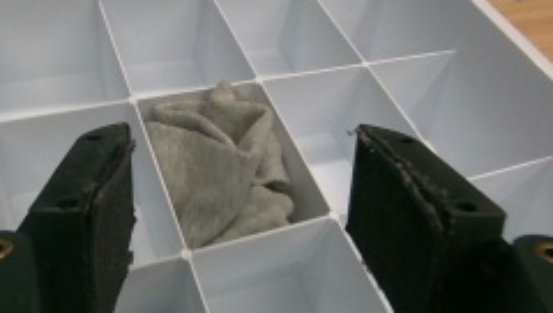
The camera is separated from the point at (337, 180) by 0.309m.
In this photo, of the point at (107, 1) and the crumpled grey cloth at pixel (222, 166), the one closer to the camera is the crumpled grey cloth at pixel (222, 166).
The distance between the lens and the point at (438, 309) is 0.081m.
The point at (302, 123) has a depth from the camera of 0.301m.
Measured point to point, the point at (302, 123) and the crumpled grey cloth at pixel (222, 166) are 0.082m apart.
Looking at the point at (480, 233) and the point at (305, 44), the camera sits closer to the point at (480, 233).
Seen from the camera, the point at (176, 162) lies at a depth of 0.238m.
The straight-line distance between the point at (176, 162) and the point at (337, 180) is 0.110m.
